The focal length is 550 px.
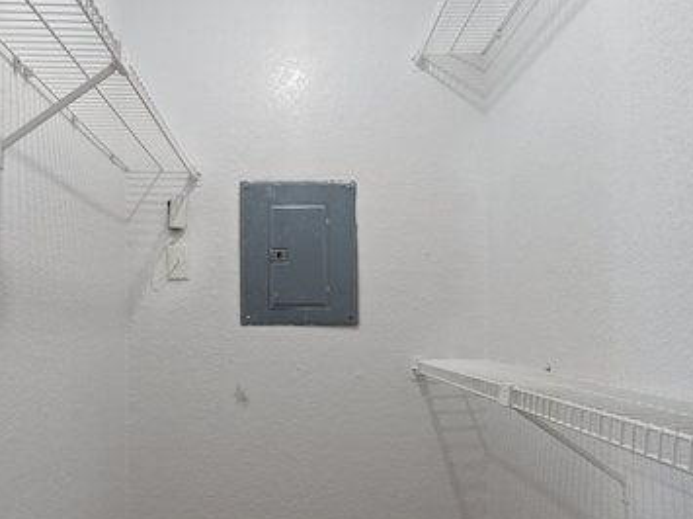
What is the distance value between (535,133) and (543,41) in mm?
225

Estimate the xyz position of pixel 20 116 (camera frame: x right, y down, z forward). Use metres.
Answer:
(-0.66, -0.29, 1.09)

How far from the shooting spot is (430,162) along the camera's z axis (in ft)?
6.33

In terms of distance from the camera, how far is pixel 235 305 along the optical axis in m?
1.79

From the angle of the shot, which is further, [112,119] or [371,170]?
[371,170]

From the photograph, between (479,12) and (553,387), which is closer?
(553,387)

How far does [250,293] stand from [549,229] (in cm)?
92

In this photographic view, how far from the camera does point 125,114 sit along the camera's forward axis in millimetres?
1560

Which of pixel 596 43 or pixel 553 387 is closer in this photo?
pixel 553 387

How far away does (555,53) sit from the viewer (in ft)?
4.82

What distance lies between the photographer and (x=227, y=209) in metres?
1.83

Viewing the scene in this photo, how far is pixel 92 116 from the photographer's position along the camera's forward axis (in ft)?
4.77

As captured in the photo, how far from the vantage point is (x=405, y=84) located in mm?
1952

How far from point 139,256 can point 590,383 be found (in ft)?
4.51

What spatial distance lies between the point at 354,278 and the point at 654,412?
44.6 inches

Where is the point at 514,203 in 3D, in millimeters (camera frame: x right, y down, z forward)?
(488, -154, 1707)

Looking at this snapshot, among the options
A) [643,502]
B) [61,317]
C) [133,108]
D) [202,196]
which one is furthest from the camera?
[202,196]

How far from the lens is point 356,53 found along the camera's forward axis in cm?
195

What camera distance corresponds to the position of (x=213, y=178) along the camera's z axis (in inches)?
72.2

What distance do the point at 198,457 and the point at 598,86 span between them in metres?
1.50

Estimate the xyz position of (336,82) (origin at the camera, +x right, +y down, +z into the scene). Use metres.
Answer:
(-0.04, -0.58, 1.92)

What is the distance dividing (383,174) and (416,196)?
13 cm

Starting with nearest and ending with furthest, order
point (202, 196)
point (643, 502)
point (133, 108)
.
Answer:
point (643, 502) < point (133, 108) < point (202, 196)
